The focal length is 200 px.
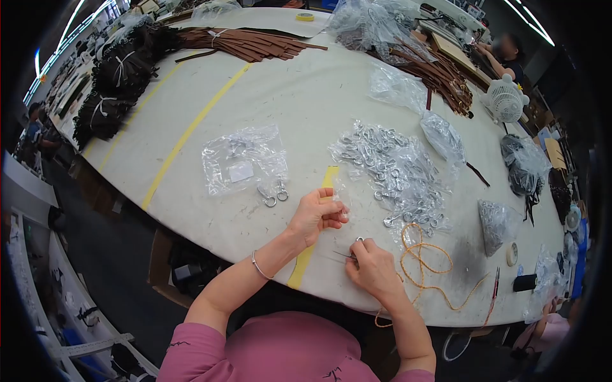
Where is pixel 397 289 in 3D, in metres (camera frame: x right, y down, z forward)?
(0.157, 0.157, 0.269)

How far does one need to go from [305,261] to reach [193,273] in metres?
0.522

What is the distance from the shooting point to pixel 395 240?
0.367 metres

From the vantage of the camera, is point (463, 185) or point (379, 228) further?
point (463, 185)

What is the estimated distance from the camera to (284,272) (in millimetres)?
338

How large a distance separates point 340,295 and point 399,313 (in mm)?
117

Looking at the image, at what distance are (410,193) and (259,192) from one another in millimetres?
320

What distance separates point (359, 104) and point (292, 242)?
0.408 m

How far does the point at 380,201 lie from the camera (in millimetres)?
391

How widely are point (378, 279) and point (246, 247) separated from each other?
0.241 metres

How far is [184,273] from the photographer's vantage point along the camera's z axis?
1.954 ft

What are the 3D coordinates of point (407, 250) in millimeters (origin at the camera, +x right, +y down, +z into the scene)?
(218, 118, 356)

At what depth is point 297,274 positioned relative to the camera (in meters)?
0.337

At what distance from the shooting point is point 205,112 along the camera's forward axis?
0.445 metres

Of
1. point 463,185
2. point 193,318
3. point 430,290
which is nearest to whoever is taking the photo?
point 193,318

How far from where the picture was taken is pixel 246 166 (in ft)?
1.301

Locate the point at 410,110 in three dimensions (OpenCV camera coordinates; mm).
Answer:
(317, -249, 478)

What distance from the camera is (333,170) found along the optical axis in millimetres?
407

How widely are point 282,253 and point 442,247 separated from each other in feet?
1.238

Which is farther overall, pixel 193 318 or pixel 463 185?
pixel 463 185

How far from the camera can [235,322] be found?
0.432 meters

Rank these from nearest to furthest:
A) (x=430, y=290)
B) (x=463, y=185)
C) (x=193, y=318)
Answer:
(x=193, y=318) → (x=430, y=290) → (x=463, y=185)
